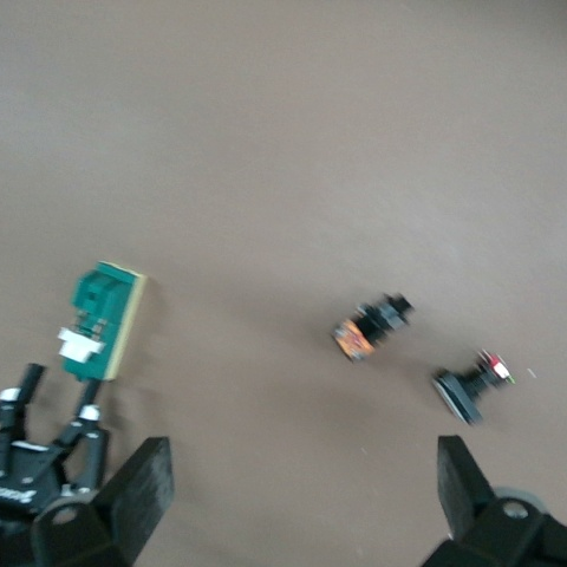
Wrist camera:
Operator: Someone faces the lens and wants the black-capped button seen at [468, 385]. Starting from the load switch, which way should they reach, their left or right?
Robot: left
Operator: If a grasp were aimed at the exact centre of this view, on which side of the black-capped button seen at [468, 385] would the gripper close, right or left?
Robot: left
Operator: Suppose the image were accidentally flipped left-to-right. On which side of centre would the load switch then be, right or left?
Robot: right
